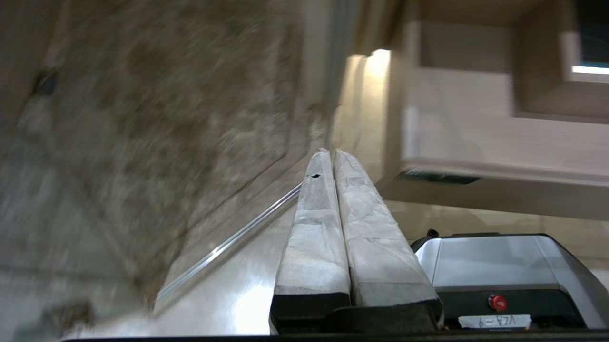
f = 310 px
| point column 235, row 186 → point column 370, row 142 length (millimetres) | 385 |
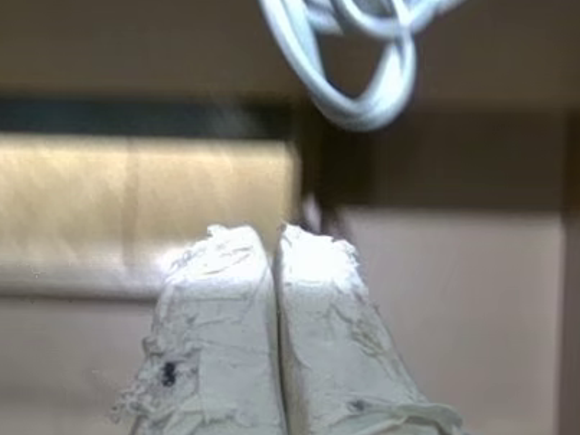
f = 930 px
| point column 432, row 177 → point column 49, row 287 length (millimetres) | 384 |
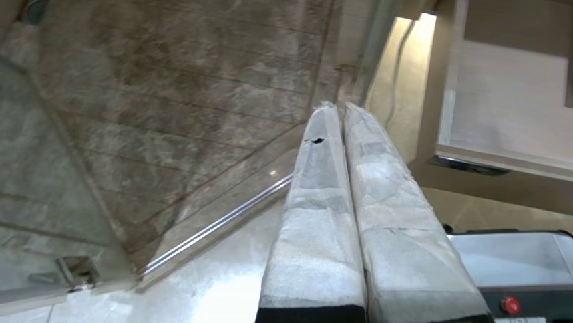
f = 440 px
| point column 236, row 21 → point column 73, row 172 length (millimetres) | 509 |
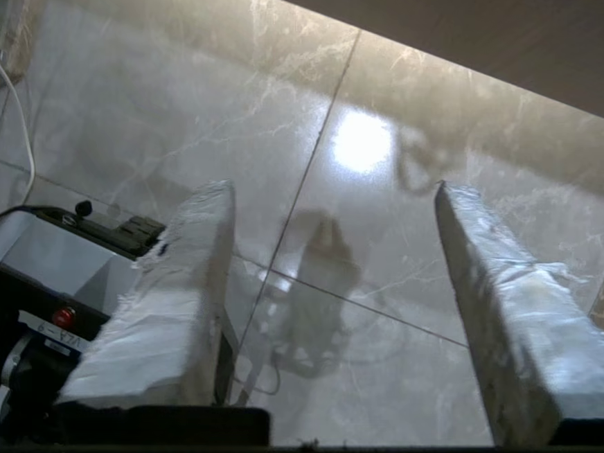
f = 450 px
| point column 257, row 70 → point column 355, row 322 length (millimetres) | 472 |
